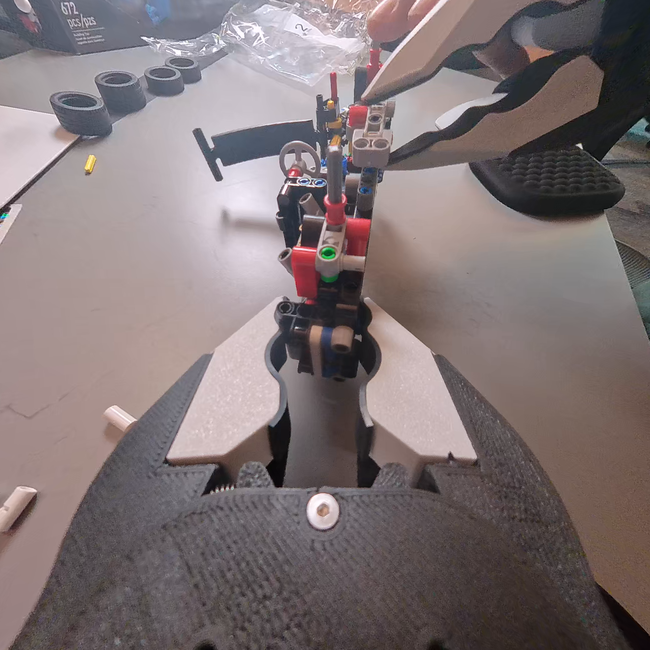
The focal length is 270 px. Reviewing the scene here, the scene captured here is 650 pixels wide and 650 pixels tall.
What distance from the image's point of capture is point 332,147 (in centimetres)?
7.8

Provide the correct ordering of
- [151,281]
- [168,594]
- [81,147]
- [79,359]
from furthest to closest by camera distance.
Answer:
[81,147] → [151,281] → [79,359] → [168,594]

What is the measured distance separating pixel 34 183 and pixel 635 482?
503 millimetres

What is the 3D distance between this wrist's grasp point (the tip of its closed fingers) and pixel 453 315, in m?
0.13

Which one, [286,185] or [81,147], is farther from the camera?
[81,147]

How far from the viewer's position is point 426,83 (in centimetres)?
47.3

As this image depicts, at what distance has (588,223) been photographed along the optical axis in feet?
1.03

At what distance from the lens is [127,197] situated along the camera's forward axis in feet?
0.80

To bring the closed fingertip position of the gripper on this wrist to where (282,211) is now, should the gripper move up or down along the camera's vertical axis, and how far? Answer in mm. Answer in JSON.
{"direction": "up", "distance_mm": 43}

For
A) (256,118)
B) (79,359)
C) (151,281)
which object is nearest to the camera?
(79,359)

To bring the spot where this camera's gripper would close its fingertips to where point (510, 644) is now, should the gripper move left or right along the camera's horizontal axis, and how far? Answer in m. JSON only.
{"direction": "right", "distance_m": 0.025}

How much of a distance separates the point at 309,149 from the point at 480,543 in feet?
0.62

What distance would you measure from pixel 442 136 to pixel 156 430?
164 mm

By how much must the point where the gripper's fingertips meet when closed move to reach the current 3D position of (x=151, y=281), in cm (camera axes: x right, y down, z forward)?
(-12.8, -1.8, 4.9)

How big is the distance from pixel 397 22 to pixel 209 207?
189mm

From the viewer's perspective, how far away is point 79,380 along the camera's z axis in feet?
0.53

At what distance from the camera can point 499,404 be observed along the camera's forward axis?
0.613 feet

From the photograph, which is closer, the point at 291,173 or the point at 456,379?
the point at 456,379

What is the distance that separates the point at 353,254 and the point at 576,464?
20.0 centimetres

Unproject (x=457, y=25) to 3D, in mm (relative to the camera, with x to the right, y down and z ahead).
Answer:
(51, -115, 105)

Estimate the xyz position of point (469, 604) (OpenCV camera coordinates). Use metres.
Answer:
(0.021, 0.041, 0.040)

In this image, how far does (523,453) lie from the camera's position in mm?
64

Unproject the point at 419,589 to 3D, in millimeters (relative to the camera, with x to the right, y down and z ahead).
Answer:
(14, 40, 41)

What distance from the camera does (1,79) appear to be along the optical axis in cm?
31.3

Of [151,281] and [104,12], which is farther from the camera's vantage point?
[104,12]

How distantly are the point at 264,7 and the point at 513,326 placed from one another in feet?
2.04

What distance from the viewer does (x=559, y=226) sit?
30.5 centimetres
